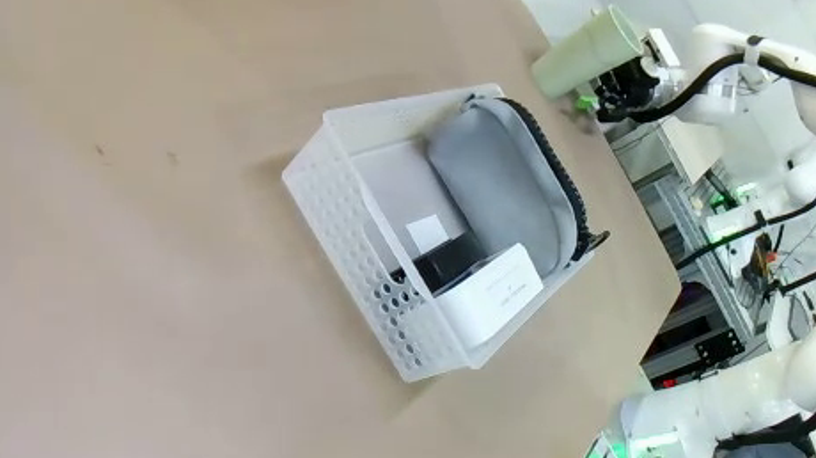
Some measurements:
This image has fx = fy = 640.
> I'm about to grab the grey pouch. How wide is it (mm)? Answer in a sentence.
The true width of the grey pouch is 107 millimeters.
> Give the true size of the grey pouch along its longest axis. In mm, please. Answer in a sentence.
At its longest, the grey pouch measures roughly 182 millimeters.
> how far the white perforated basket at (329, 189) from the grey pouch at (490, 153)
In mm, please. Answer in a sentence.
The segment joining the white perforated basket at (329, 189) and the grey pouch at (490, 153) has a length of 206 millimeters.
